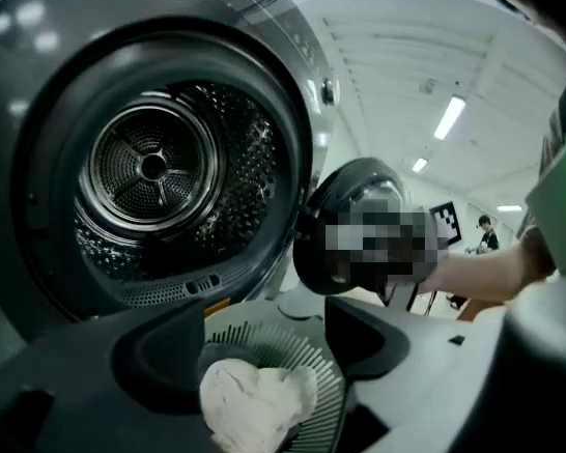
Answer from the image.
Which is nearer to the camera, would you say: pixel column 306, row 103 or the empty-looking washer drum @ column 152, row 168? Answer in JSON. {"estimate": "pixel column 306, row 103"}
please estimate depth for pixel column 320, row 196
Measure in inches. Answer in JSON. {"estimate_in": 14.6}
Tell me the distance from the viewpoint to pixel column 341, row 120. Measure in inches. Answer in JSON. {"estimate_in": 108.9}
How far is the empty-looking washer drum @ column 152, row 168 from pixel column 208, row 107? Measure in inches. Answer in JSON. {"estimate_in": 12.0}
Tell me how far into the scene pixel column 290, row 255 sits, measured from the camera. Measure in inches. Answer in JSON. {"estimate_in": 18.3}
what is the distance from camera to pixel column 390, row 137 minus the distance to pixel column 208, row 107
Measure in inches. Answer in JSON. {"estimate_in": 111.6}
In this picture, how far from the camera is pixel column 218, row 110? Measure in inches. Answer in JSON. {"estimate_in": 18.4}
how far apart pixel column 341, row 120 and pixel column 320, row 196
Measure in inches. Answer in JSON. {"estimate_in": 132.4}
